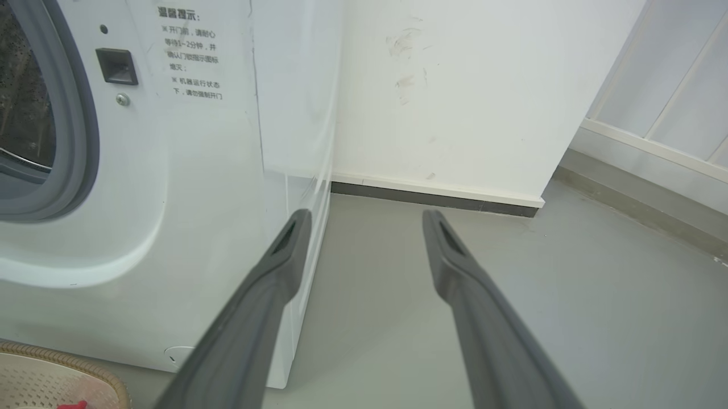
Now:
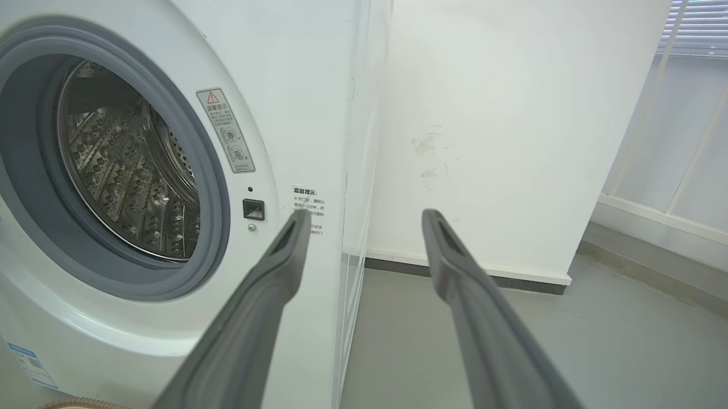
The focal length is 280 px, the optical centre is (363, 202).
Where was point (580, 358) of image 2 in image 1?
[547, 277]
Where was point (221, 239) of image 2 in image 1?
[86, 123]
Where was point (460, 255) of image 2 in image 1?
on the gripper
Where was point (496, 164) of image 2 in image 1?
[481, 70]
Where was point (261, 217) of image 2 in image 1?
[133, 80]
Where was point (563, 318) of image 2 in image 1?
[534, 239]
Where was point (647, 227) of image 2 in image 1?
[622, 153]
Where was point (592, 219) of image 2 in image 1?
[572, 144]
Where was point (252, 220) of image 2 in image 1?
[120, 86]
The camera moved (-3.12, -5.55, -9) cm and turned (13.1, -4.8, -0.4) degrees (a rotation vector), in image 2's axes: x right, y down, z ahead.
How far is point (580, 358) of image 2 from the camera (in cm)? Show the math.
In image 1: (547, 277)
Lens distortion: too large to triangulate
Depth by eye ≈ 70.7 cm
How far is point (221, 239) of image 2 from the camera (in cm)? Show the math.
In image 1: (86, 123)
Lens distortion: too large to triangulate
Depth by eye ≈ 32.3 cm
